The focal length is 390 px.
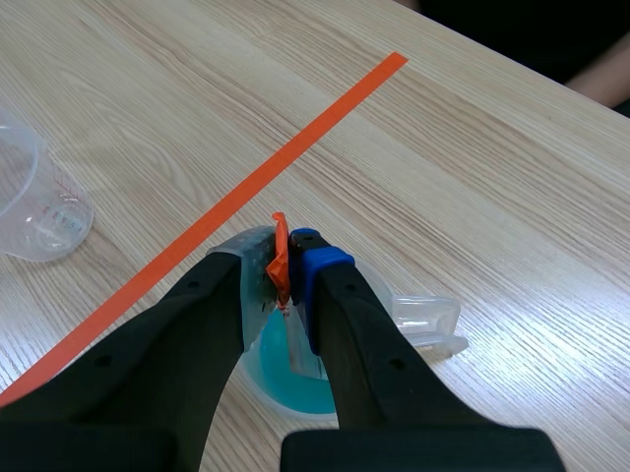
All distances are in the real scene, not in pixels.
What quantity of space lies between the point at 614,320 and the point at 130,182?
42.8 cm

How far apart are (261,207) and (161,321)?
277 millimetres

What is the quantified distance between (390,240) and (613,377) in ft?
0.606

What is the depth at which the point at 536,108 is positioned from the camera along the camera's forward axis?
36.2 cm

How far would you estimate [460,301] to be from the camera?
0.978ft

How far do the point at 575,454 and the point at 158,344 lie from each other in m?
0.297

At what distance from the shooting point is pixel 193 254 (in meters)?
0.335

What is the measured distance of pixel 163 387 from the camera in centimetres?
7.0

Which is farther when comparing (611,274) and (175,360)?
(611,274)

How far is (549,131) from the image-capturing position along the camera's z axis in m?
0.351

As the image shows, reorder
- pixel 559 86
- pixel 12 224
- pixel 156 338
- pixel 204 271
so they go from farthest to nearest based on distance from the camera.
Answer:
pixel 559 86 > pixel 12 224 > pixel 204 271 > pixel 156 338

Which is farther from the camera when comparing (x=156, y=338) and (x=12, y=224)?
(x=12, y=224)

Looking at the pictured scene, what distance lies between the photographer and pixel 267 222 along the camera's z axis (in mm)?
340

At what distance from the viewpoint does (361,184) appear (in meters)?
0.348

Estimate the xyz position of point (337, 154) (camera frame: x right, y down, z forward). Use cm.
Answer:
(1.5, -7.4, 36.3)

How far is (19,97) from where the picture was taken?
1.423 ft

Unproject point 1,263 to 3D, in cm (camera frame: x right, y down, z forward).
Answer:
(-29.2, 2.7, 34.8)

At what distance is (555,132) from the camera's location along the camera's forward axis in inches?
13.77

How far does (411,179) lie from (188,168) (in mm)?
212

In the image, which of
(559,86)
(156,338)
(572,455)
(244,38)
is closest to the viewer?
(156,338)

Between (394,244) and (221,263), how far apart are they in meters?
0.240

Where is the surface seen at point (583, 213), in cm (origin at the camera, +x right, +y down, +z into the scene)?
(21.8, -1.7, 31.6)

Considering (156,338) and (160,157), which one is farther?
(160,157)
